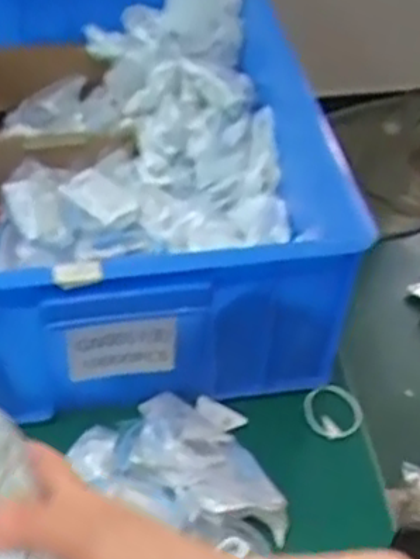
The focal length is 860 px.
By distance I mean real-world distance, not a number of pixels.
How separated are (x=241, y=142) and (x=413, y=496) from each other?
810mm

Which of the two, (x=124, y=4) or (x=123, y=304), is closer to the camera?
(x=123, y=304)

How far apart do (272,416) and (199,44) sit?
35.3 centimetres

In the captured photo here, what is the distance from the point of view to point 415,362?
1.81 m

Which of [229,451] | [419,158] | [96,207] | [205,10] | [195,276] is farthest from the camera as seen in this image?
[419,158]

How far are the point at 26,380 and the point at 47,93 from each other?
361mm

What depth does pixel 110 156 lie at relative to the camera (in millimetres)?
790

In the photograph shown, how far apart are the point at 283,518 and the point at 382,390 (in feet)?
4.26

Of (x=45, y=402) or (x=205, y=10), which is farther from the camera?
(x=205, y=10)

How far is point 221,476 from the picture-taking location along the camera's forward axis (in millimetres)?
597

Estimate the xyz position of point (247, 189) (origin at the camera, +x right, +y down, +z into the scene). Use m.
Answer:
(0.032, -0.078, 0.767)

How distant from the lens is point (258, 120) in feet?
2.62

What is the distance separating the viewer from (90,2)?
863 mm

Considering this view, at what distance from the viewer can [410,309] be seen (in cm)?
180.1

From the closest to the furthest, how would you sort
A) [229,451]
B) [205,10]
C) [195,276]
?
[195,276] → [229,451] → [205,10]

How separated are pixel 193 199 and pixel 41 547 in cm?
50.4

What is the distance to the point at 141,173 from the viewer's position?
79.3 centimetres

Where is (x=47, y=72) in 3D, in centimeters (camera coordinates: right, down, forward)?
(-16.9, -21.4, 90.3)

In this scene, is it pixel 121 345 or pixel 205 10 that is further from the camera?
pixel 205 10

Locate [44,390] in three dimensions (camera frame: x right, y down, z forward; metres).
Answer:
(-0.126, 0.084, 0.638)

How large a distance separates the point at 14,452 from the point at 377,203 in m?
1.78

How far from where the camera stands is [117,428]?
25.89 inches

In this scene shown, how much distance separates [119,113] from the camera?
80.6cm
